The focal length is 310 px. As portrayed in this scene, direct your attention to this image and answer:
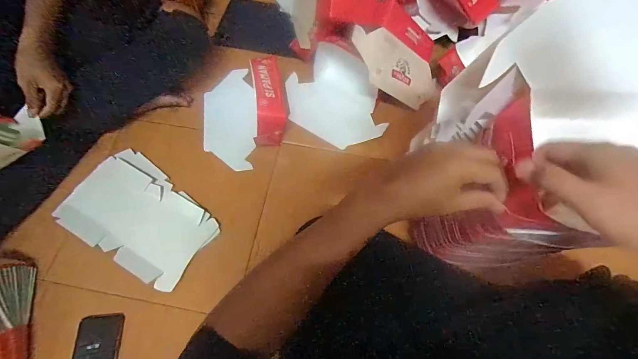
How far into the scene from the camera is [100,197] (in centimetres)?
67.1

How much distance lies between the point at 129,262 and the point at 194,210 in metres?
0.155

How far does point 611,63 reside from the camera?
34.0cm

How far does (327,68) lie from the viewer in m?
0.830

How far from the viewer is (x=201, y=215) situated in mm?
669

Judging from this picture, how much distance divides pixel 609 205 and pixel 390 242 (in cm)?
31.0

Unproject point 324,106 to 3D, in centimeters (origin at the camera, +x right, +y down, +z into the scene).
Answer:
(1.6, -20.5, 86.5)

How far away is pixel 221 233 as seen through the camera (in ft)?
2.171

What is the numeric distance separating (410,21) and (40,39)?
2.655ft

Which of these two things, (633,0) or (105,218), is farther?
(105,218)

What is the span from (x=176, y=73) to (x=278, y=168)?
0.395 meters

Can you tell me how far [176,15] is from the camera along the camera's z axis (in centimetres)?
80.0

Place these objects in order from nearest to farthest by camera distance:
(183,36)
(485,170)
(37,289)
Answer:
(485,170) < (37,289) < (183,36)

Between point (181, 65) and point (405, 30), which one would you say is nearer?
point (405, 30)

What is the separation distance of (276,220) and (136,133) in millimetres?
428

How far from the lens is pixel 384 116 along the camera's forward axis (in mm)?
775

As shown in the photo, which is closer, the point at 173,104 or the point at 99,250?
the point at 99,250

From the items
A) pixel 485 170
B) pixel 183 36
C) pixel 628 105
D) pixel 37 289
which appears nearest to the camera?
pixel 485 170

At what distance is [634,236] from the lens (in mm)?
217

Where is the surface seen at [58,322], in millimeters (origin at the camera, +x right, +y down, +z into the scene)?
(-565, 309, 667)

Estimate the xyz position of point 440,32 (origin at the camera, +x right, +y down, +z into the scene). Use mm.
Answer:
(331, -399, 836)

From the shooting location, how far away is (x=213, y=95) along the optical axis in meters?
0.801

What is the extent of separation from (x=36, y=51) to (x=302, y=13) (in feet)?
1.894
